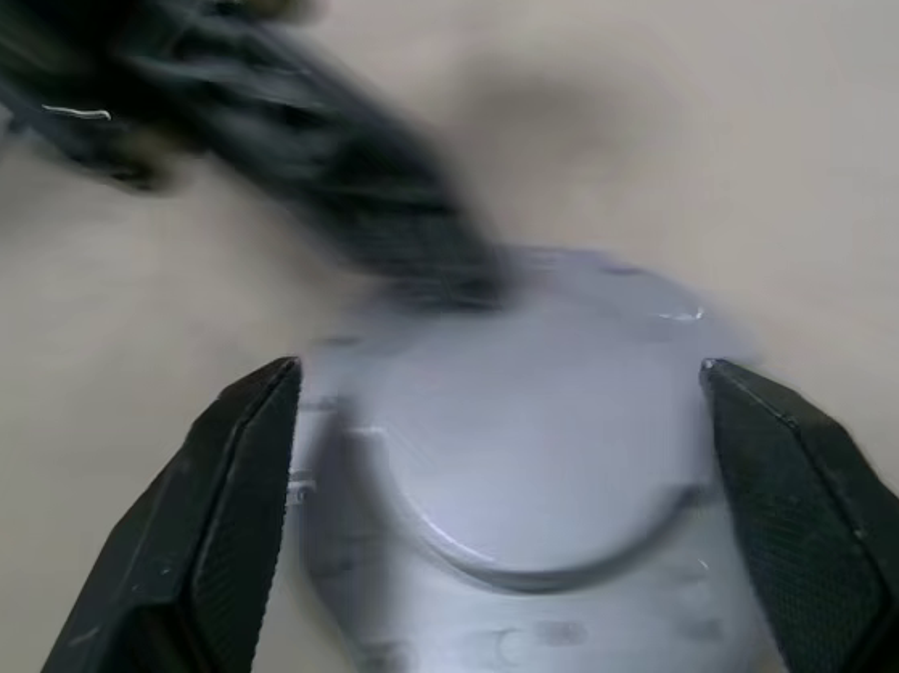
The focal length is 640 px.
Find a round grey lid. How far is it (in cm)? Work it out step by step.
Position in the image: (542, 424)
Edges: (498, 314), (627, 549)
Apparent size = sqrt((627 - 498)**2 + (549 - 314)**2) = 268 px
True size ~ 4.3 cm
Depth = focal length * true size / apparent size = 640 * 4.3 / 268 = 10.3 cm
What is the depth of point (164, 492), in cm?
7.0
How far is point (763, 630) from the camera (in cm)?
8.3
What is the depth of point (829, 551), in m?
0.069
